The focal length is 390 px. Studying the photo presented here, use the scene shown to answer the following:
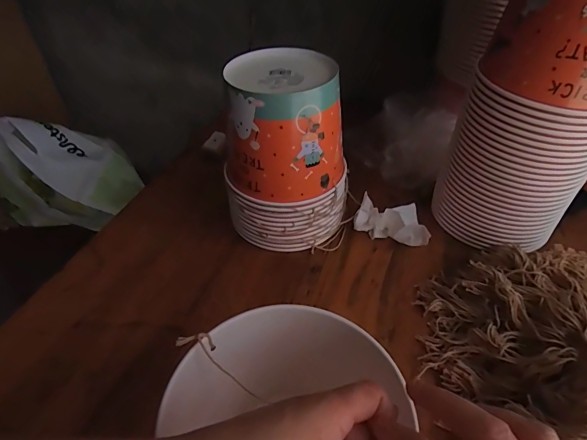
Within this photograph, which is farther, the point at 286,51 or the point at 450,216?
the point at 450,216

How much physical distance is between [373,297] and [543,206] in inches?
9.57

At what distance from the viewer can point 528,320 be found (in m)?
0.39

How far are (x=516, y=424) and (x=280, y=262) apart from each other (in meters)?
0.34

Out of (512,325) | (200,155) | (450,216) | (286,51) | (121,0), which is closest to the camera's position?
(512,325)

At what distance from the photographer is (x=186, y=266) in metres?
0.52

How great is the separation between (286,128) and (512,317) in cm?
30.7

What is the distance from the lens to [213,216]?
1.867 ft

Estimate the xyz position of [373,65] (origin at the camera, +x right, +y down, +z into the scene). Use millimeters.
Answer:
(163, -314, 784)

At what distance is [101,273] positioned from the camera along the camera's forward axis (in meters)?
0.50

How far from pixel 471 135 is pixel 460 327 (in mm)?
231

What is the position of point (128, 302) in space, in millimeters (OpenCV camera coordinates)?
(-203, 102, 477)

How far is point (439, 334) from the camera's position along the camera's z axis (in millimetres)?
428

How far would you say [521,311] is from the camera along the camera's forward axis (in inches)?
15.73

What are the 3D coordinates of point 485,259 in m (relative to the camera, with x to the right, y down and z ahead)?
(0.241, 0.049, 0.485)

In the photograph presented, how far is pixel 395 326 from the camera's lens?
44.3 cm

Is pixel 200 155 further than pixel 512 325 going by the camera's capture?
Yes

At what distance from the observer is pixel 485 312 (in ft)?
1.39

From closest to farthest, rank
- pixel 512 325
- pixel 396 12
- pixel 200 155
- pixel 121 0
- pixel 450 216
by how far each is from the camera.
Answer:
pixel 512 325 < pixel 450 216 < pixel 200 155 < pixel 396 12 < pixel 121 0

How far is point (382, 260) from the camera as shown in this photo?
0.51m

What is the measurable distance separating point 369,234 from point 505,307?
0.19m

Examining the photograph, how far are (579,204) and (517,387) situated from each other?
0.34 m
